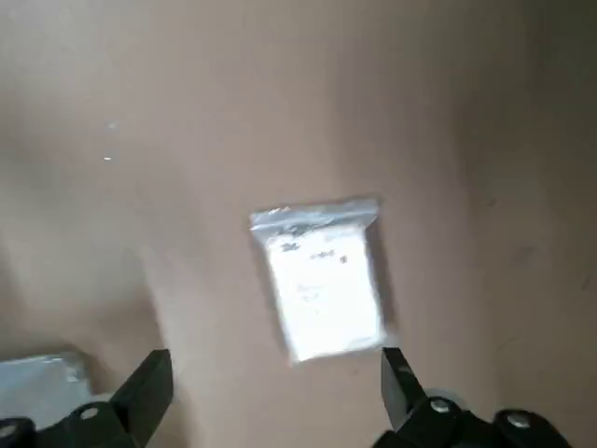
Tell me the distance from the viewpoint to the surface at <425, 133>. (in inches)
10.6 inches
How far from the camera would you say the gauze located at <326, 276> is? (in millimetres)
277 millimetres
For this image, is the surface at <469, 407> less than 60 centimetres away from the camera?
yep
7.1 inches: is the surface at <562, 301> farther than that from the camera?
yep
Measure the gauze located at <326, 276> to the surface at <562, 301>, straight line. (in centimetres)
19.1 centimetres
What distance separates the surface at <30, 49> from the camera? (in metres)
0.269 metres
